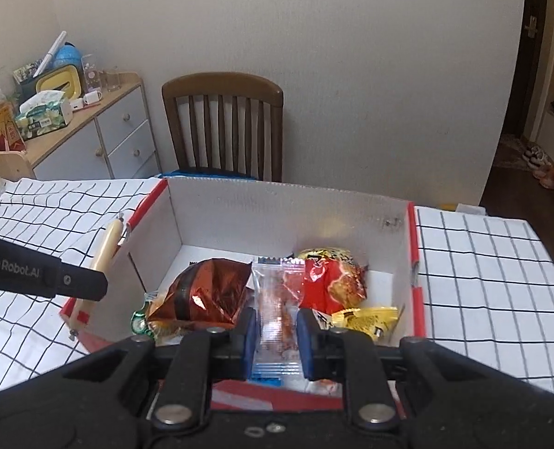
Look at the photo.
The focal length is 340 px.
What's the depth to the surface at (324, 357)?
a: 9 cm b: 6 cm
a
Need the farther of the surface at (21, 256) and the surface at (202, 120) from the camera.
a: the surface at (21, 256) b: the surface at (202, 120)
b
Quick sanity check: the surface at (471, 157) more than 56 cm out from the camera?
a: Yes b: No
a
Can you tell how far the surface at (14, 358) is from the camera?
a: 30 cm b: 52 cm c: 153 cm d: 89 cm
a
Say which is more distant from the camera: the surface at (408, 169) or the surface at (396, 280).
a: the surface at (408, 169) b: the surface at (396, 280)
a
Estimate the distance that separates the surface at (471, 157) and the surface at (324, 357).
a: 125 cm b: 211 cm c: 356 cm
a
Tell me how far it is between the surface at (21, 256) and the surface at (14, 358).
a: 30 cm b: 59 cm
a
